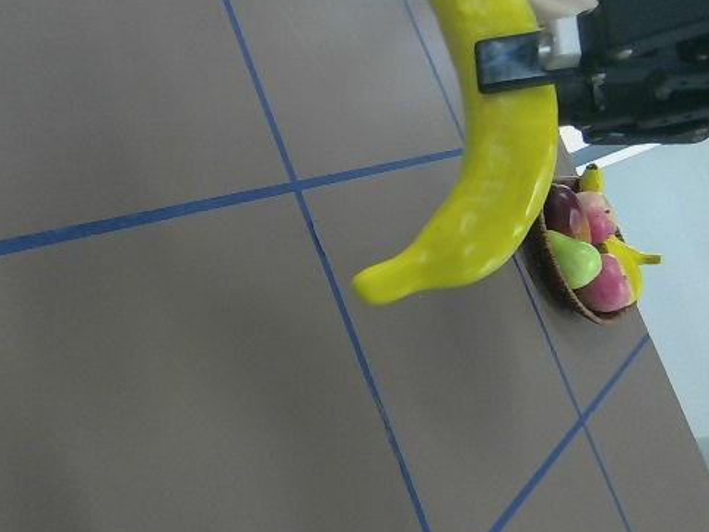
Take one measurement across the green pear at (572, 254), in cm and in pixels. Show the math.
Real size ≈ 5.2 cm
Edge pixels: (557, 262), (592, 246)
Size in the image = sqrt((592 - 557)^2 + (262 - 246)^2) = 38 px
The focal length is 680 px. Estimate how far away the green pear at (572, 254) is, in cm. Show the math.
Depth = focal length * real size / size in the image = 680 * 5.2 / 38 = 93.1 cm
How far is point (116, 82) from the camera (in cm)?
55.7
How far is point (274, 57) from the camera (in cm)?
72.2
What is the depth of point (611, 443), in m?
0.956
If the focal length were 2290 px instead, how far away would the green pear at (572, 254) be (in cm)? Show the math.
Depth = focal length * real size / size in the image = 2290 * 5.2 / 38 = 313.4 cm
